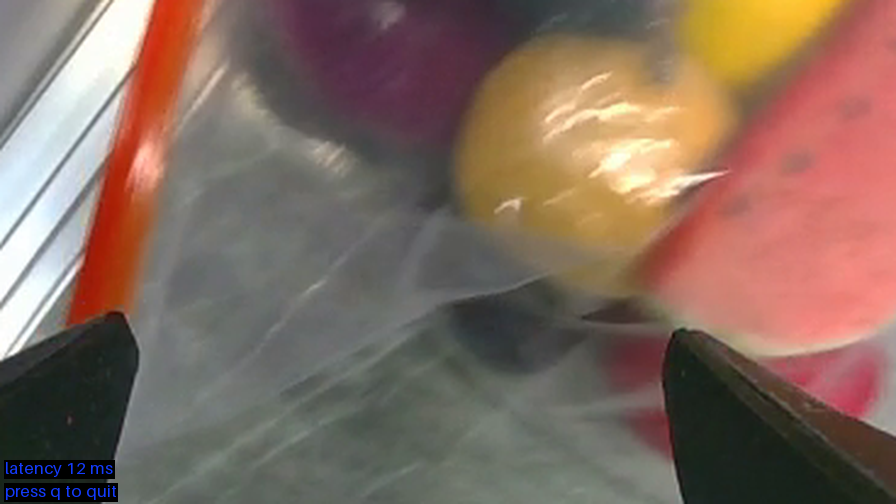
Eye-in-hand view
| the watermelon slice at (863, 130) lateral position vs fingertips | right: 4 inches |
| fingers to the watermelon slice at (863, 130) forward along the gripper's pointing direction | 3 inches |
